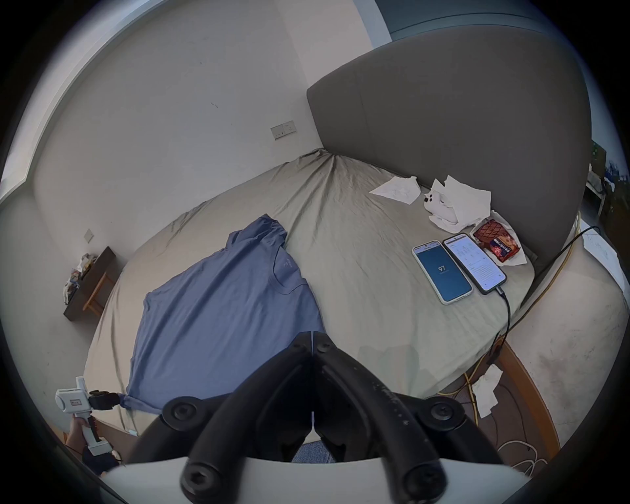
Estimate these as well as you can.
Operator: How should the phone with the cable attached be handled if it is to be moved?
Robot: Unplug the cable first, then lift gently.
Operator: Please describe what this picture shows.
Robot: A black gripper faces a bed with a grey headboard, on which a blue shirt is spread out near two phones, some crumpled white paper and a reddish packet.
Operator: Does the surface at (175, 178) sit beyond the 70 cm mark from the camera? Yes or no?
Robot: Yes.
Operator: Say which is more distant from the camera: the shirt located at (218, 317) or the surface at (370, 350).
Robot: The shirt located at (218, 317).
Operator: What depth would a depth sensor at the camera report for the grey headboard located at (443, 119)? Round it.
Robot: ~31 cm.
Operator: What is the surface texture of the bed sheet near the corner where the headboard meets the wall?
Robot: The sheet is gathered into creases and folds there.
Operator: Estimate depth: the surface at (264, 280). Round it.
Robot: ~45 cm.
